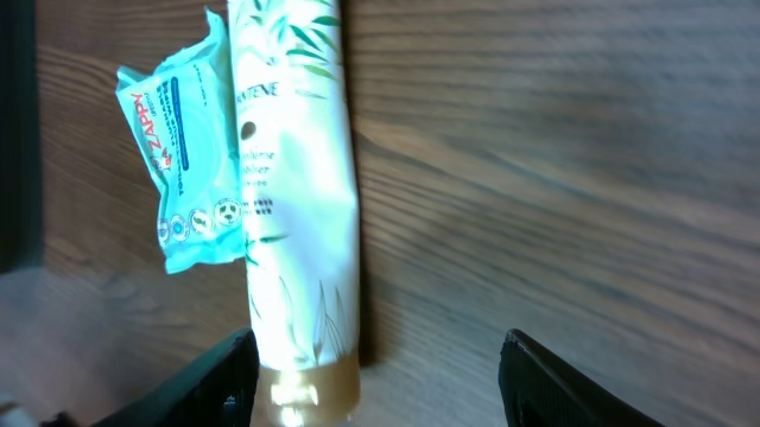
Q: For a grab at the centre of this view, which way would the grab be too far relative to the packet at column 175, row 101, left or right?
1: right
2: left
A: 1
Q: Turn this photo upside down. Is the gripper then to the right or left of the packet at column 175, row 101?
1: left
2: right
A: 1
